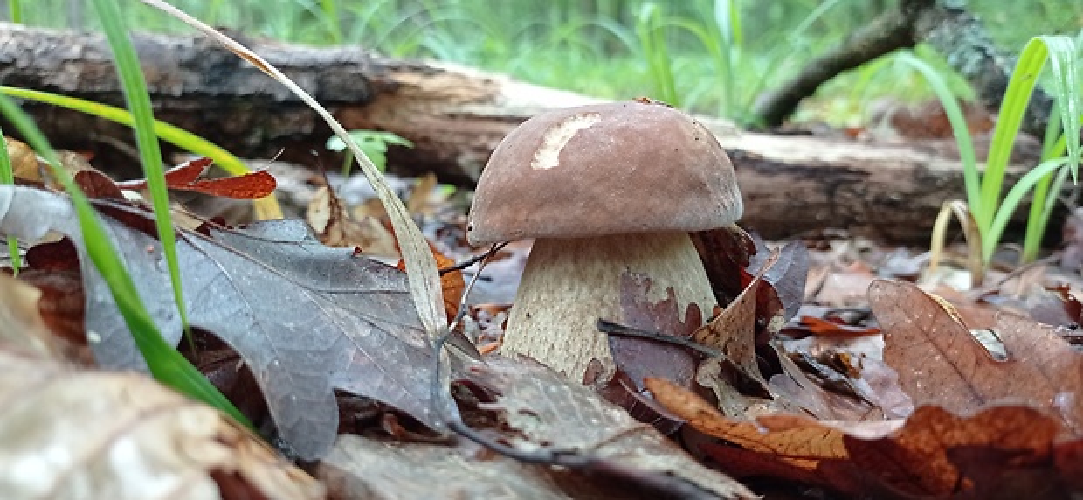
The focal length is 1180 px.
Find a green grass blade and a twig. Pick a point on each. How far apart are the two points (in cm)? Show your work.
Green grass blade: pixel (1015, 118), depth ≈ 58.4 cm
Twig: pixel (657, 338), depth ≈ 38.3 cm
Difference across the image ≈ 21.8 cm
Depth difference = 58.4 - 38.3 = 20.1 cm
Straight-line distance = √(difference across the image² + depth difference²) = √(21.8² + 20.1²) = 29.7 cm
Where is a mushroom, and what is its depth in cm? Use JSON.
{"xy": [600, 219], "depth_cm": 38.2}
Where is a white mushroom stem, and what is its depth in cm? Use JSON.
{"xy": [596, 294], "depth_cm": 41.8}
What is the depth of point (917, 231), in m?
0.77
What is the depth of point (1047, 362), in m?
0.35
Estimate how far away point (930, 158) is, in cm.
77.2
